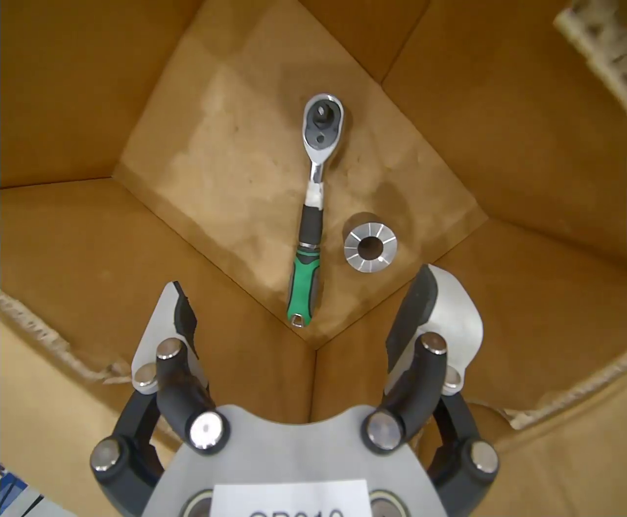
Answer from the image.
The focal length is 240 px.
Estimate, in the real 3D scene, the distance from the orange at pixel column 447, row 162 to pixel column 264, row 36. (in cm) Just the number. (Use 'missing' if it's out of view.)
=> missing
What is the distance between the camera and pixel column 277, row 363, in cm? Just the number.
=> 22.7
